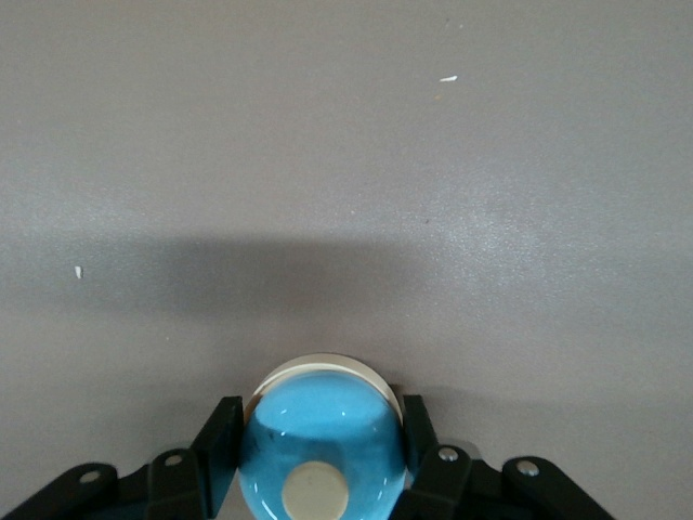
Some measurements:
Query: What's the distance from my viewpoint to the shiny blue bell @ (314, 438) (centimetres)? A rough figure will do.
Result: That's 13 cm.
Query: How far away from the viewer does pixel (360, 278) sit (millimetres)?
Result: Maybe 164 mm.
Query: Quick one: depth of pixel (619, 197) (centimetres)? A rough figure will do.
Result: Maybe 16 cm.
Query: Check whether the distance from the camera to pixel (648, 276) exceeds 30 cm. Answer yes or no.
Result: no
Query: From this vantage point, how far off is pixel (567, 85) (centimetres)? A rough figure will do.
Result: Roughly 16 cm from the viewpoint.
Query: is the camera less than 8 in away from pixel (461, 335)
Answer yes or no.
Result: yes
